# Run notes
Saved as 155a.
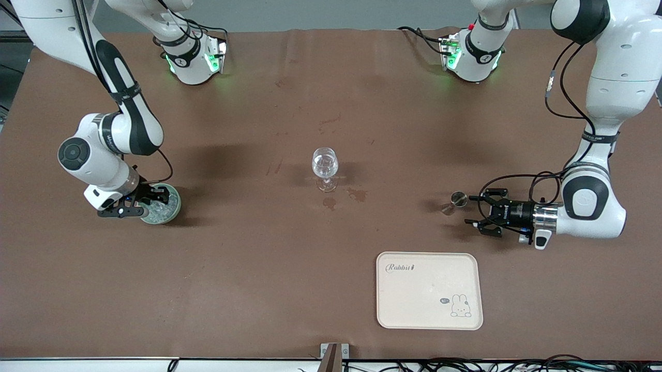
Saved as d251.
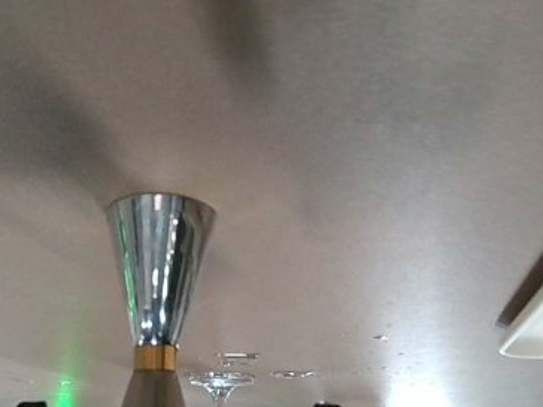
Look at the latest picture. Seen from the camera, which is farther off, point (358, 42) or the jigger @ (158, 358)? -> The jigger @ (158, 358)
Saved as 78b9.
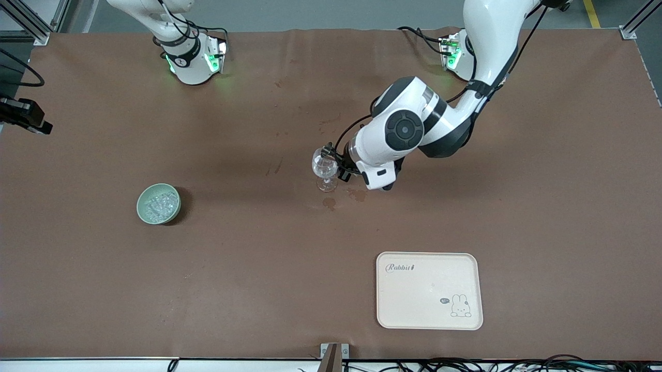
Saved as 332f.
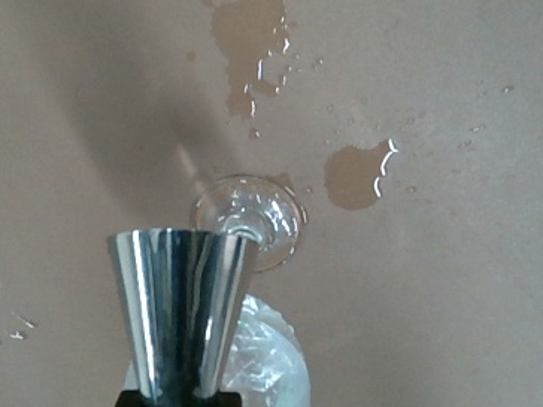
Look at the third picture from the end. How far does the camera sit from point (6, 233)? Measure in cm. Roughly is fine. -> 22 centimeters
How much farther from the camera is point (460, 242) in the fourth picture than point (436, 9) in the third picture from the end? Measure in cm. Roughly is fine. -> 24 centimeters
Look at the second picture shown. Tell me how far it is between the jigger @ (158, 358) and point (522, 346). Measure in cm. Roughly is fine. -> 28 centimeters
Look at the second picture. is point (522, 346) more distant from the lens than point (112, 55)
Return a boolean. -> True
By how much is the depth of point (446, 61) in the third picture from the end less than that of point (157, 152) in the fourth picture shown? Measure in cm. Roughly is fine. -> 21 centimeters
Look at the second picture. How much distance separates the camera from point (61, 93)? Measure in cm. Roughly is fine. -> 14 centimeters
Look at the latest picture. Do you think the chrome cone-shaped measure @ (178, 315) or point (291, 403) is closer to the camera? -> The chrome cone-shaped measure @ (178, 315)
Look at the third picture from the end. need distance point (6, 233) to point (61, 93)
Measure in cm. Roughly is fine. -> 11 centimeters
